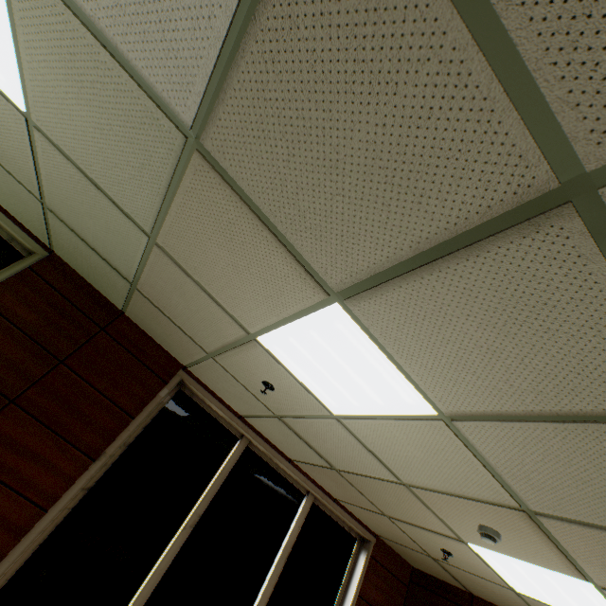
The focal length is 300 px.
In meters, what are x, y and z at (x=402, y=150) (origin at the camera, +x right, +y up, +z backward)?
(0.32, 0.49, -0.96)

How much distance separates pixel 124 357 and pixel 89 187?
2142mm

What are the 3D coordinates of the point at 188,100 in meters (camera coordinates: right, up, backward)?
(-0.47, 0.82, -1.24)

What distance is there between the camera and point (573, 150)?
78cm

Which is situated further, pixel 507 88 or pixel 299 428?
pixel 299 428

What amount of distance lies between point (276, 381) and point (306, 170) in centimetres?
198

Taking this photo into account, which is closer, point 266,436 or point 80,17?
point 80,17

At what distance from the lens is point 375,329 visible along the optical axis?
1.59m

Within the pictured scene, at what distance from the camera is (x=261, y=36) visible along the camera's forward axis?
95 cm

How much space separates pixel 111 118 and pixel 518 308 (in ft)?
6.72

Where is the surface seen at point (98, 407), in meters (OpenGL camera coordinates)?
(-2.22, -1.14, -3.29)

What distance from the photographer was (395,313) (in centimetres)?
145

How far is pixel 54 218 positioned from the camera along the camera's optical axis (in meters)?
2.78

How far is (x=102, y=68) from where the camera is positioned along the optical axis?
1.35 meters

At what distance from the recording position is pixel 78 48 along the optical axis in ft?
4.41

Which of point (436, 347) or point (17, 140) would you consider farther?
point (17, 140)

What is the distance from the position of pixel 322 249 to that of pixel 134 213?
1.40m

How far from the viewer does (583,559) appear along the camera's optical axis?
209 centimetres

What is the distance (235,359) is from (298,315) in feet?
4.06

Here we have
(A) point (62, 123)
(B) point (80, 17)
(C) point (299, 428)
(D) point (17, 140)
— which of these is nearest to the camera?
(B) point (80, 17)

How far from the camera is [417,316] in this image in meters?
1.39

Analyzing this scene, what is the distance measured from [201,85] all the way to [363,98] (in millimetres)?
657

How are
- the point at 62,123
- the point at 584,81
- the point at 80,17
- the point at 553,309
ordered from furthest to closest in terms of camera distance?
the point at 62,123 > the point at 80,17 > the point at 553,309 > the point at 584,81
